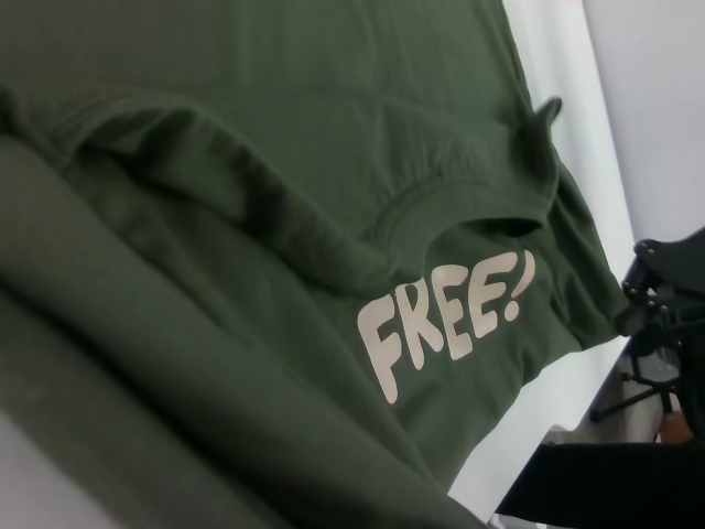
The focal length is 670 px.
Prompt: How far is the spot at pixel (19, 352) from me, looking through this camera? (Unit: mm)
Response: The depth is 179 millimetres.

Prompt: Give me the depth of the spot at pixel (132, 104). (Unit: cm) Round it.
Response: About 22 centimetres.

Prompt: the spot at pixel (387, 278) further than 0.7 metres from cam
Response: Nope

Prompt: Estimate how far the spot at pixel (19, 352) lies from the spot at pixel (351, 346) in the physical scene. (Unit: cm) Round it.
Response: Best guess: 16 centimetres.

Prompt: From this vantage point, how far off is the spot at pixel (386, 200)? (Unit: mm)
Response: Roughly 354 millimetres.

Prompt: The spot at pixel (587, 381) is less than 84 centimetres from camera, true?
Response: Yep

